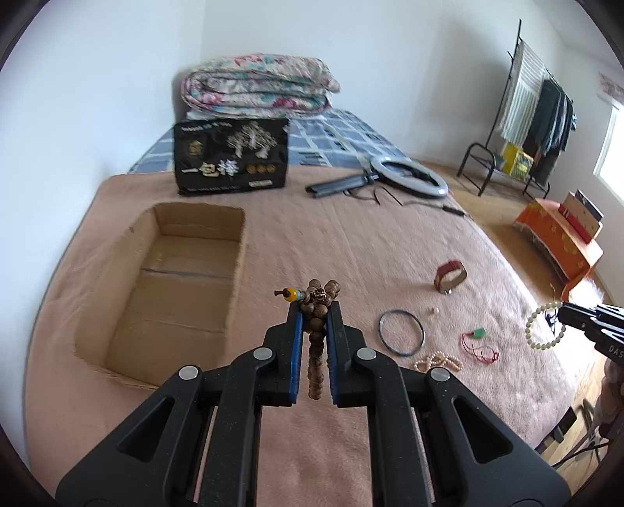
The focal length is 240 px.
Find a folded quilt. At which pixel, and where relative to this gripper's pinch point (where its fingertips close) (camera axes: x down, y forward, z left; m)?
(257, 84), offset (-0.761, 0.754, 0.247)

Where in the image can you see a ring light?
(410,174)

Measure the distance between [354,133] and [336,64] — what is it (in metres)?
0.711

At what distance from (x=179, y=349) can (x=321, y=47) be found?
1657 millimetres

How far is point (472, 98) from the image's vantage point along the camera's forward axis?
144.8 centimetres

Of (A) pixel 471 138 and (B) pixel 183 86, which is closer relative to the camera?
(B) pixel 183 86

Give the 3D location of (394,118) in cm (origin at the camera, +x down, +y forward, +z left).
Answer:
(-96.8, 157.1, -62.3)

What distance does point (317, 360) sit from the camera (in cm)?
11.1

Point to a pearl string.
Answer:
(437,364)

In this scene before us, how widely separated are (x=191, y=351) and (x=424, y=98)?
2027mm

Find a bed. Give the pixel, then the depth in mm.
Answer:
(351, 242), 406 mm

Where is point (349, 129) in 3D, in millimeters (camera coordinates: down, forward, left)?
(-564, 1057, -177)

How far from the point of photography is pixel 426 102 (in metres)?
1.486

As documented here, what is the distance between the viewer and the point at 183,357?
0.213 m

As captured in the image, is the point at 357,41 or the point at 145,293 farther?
the point at 357,41

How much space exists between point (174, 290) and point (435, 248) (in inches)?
17.90

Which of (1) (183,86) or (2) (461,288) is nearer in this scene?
(2) (461,288)

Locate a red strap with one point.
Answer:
(451, 276)

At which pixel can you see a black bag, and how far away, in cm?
(232, 156), 42.7 cm

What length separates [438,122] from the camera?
1.617 metres

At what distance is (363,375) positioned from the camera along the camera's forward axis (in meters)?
0.068

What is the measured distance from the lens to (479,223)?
123.0cm

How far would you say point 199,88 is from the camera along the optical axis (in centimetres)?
80.4
